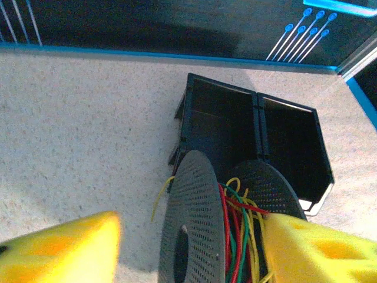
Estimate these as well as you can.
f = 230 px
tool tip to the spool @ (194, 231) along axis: 6.5cm
